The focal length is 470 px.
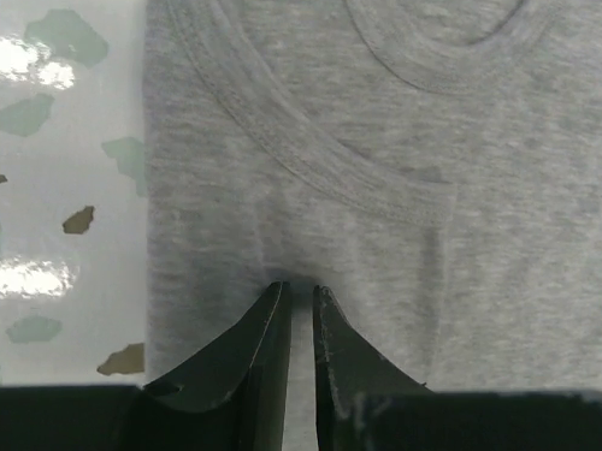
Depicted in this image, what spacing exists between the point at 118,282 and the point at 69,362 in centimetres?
2.9

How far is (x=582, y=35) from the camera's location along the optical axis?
16.4 cm

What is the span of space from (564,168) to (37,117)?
0.590 ft

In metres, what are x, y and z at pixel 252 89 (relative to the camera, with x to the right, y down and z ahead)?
(-0.014, -0.040, 0.137)

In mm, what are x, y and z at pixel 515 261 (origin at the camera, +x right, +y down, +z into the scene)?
(85, 14, 181)

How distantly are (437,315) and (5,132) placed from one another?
150 millimetres

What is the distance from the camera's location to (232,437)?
0.08 metres

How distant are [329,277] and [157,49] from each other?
8.7 cm

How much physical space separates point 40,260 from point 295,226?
0.245 ft

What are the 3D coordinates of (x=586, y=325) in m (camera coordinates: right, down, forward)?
(0.127, 0.044, 0.200)

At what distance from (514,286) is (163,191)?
0.452ft

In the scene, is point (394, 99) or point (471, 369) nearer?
point (394, 99)

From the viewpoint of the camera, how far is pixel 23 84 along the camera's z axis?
0.12 meters

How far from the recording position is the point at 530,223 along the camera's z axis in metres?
0.18

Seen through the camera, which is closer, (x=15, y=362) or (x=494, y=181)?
(x=15, y=362)

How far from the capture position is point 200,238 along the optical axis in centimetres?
14.5

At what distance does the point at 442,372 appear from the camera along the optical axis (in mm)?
183

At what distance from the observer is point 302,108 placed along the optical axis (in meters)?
0.14

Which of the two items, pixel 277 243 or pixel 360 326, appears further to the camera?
pixel 277 243

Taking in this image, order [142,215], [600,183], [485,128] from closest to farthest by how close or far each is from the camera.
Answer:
[142,215] < [485,128] < [600,183]

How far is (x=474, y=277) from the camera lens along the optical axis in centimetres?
17.7

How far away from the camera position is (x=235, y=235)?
0.15 m

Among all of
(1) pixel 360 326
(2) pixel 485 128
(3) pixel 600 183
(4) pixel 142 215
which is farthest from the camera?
(3) pixel 600 183
